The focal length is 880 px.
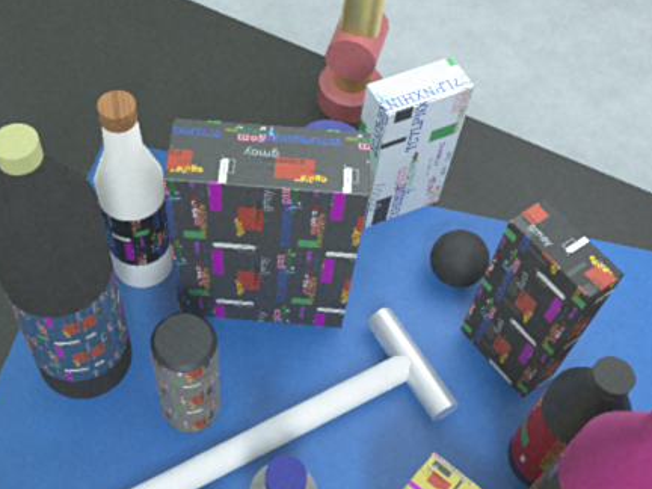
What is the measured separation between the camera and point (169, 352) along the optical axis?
2.207ft

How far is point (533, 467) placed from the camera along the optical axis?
0.750 meters

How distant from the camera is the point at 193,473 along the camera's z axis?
2.402 feet

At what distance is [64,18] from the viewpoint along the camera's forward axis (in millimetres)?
1054

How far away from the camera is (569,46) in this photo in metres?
2.171

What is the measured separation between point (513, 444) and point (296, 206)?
28.9 cm

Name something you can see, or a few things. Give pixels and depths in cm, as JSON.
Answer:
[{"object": "hammer", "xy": [290, 424], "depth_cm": 76.4}, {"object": "bottle", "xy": [132, 196], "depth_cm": 73.7}, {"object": "can", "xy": [186, 370], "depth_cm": 66.9}]

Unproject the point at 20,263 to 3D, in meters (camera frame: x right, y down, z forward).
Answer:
(-0.211, 0.013, 0.592)

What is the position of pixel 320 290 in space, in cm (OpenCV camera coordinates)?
(-0.5, 4.1, 79.2)

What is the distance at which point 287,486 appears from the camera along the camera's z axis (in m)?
0.616

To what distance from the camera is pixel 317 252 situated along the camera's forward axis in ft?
2.431

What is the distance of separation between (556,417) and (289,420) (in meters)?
0.222

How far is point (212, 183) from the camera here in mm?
667
